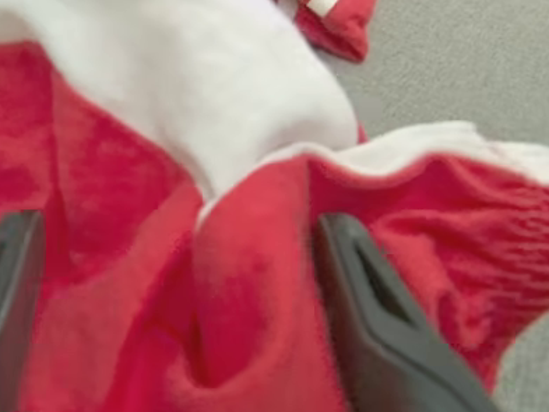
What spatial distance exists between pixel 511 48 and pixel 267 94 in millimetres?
348

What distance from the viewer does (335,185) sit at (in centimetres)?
11.3

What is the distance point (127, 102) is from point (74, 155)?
0.01 m

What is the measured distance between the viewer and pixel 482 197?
11.7cm

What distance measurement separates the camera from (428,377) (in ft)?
0.27

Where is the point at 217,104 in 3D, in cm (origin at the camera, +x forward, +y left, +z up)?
(10.7, 0.9, 1.6)

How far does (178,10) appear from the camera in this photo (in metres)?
0.11

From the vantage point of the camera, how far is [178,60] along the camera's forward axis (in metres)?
0.11

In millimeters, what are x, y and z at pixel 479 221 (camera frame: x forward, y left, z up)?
(116, -32, -2)

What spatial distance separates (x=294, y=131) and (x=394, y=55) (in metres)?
0.27

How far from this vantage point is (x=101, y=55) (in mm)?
108

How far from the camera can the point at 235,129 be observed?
0.11 metres

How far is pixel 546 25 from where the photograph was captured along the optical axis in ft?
1.53

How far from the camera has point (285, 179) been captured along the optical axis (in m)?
0.10

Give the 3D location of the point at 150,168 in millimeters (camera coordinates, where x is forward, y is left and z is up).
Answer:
(105, 20, 6)
